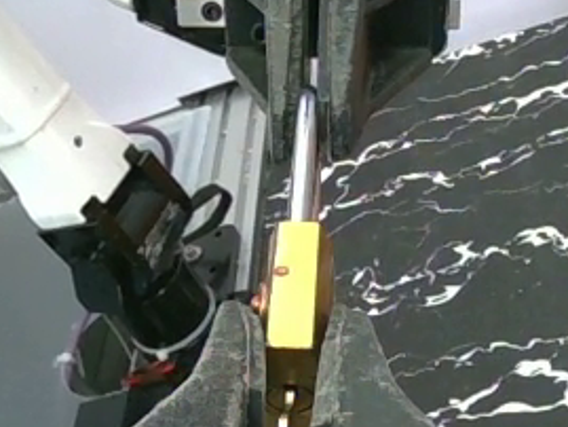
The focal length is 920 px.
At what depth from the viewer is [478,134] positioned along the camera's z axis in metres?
0.697

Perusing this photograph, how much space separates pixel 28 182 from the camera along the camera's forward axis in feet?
1.813

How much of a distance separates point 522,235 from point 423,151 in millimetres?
135

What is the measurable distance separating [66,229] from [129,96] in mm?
369

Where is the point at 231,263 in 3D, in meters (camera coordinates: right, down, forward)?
(-0.039, 0.038, 0.705)

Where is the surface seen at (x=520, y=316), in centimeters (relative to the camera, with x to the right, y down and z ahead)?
(14.6, 6.3, 55.4)

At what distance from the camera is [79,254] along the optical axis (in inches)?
22.80

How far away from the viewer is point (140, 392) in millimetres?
647

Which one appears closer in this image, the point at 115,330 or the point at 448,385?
the point at 448,385

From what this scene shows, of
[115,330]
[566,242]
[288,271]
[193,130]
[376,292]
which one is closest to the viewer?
[288,271]

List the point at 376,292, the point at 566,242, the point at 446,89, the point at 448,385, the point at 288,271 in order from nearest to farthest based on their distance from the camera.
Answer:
1. the point at 288,271
2. the point at 448,385
3. the point at 566,242
4. the point at 376,292
5. the point at 446,89

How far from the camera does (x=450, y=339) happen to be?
1.846 ft

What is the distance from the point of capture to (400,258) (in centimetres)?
63.4

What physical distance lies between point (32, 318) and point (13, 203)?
18.7 cm

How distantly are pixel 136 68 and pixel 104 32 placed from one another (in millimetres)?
46

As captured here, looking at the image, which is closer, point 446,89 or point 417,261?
point 417,261

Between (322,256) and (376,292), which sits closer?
(322,256)

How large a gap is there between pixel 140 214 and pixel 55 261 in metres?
0.262

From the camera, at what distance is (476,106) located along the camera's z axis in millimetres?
720

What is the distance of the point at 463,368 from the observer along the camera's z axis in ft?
1.780

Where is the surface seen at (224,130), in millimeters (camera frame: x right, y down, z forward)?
(-53, -77, 854)

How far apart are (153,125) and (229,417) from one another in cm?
83.3

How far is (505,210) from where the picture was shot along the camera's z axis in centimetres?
62.4
